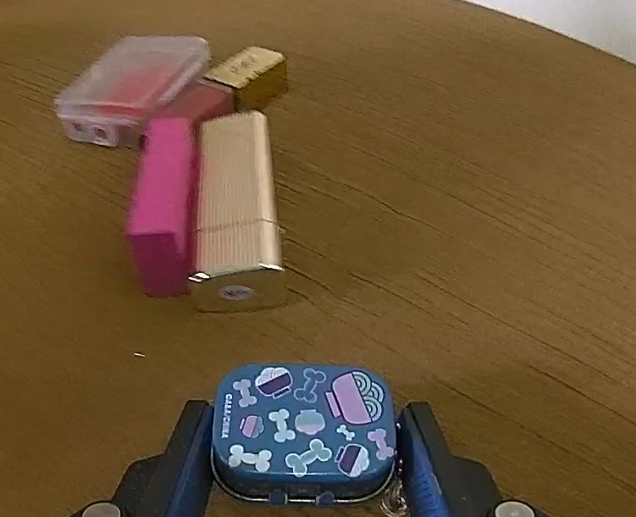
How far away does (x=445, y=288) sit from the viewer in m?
0.167

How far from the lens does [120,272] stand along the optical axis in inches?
6.80

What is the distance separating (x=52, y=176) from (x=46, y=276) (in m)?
0.059

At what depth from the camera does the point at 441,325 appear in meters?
0.158

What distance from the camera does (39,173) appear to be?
211mm

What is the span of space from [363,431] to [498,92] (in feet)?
0.666

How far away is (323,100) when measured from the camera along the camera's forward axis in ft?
0.780

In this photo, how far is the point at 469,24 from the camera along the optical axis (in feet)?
0.962

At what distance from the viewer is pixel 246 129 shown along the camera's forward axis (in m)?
0.195

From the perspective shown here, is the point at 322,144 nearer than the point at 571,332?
No

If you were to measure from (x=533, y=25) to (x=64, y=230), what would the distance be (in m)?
0.298

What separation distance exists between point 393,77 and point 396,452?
0.649 feet

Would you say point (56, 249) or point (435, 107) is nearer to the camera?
point (56, 249)

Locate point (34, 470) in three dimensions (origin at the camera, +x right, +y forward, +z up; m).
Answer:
(-0.082, 0.126, -0.061)

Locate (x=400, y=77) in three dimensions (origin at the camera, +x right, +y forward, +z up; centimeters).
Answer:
(4.2, 25.0, 9.1)

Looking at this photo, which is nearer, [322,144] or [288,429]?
[288,429]

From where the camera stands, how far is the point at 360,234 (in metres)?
0.182
